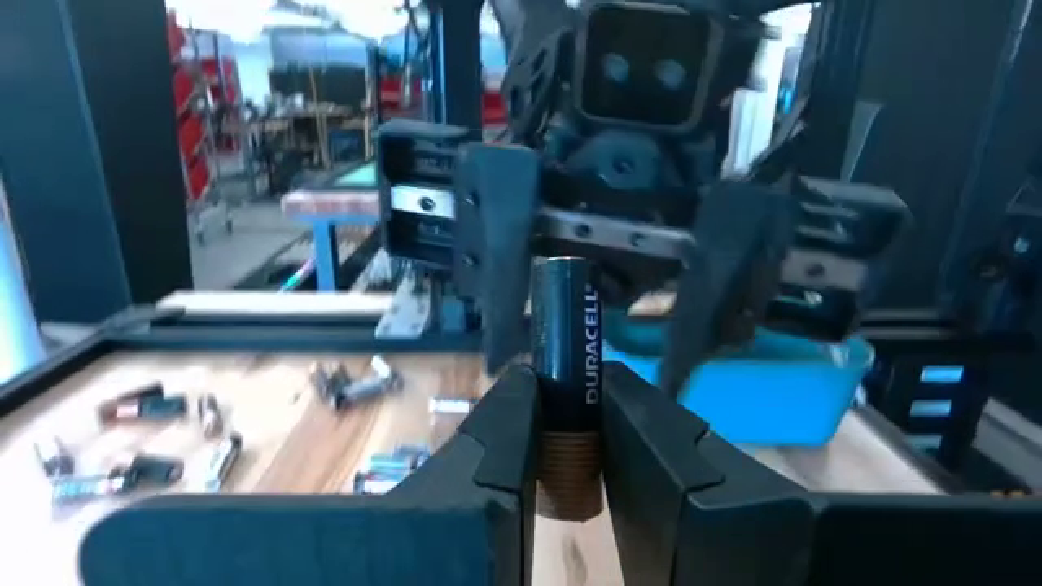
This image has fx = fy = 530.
If each object's y is its pixel distance from the top edge of the image, which is farther from zero, the silvery-grey battery @ column 225, row 454 or the dark battery @ column 565, row 300?
Answer: the silvery-grey battery
Scanning the photo from top to bottom, do you reach the dark battery @ column 565, row 300 after the silvery-grey battery @ column 225, row 454?
Answer: no
Measuring how far the dark battery @ column 565, row 300 is from the silvery-grey battery @ column 225, row 454, with the tape's end hooked on the dark battery @ column 565, row 300, which way does the tape run across the photo: right or left?
Answer: left
If a cursor moved straight across the picture from right to left, would it pass the silvery-grey battery @ column 225, row 454 before the dark battery @ column 565, row 300?
Answer: no
